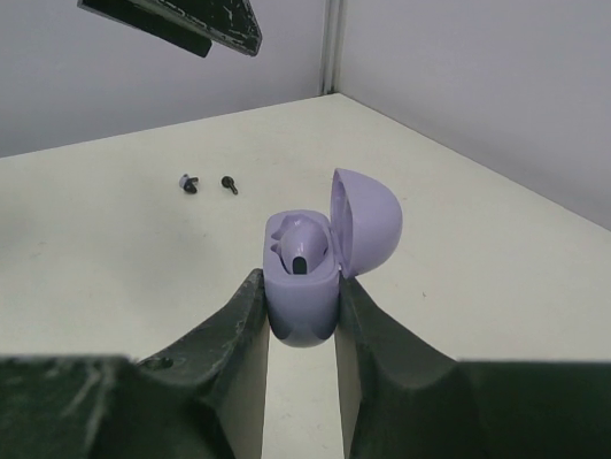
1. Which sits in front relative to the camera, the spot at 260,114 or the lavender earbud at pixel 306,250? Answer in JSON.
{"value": "lavender earbud at pixel 306,250"}
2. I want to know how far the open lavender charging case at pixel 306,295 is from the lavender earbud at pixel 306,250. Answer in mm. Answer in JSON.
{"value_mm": 14}
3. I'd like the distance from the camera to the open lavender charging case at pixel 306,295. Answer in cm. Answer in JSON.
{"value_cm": 11.3}
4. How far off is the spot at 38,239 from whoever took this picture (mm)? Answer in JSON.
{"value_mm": 459}
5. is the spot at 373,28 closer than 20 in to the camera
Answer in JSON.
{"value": false}
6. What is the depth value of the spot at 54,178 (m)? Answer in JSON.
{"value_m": 0.556}
